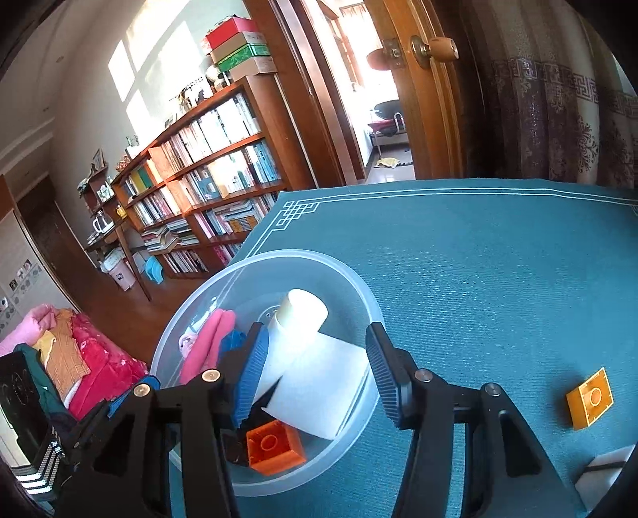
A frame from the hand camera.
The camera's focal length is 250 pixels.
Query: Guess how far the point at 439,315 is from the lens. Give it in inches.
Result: 7.0 in.
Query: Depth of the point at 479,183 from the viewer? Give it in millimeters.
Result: 284 mm.
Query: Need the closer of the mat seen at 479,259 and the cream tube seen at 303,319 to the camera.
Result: The cream tube.
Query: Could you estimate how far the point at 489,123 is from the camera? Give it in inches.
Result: 20.5 in.
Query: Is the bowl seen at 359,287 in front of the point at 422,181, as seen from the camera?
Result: Yes.
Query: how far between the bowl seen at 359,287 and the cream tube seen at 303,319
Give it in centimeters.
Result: 6.3 cm.
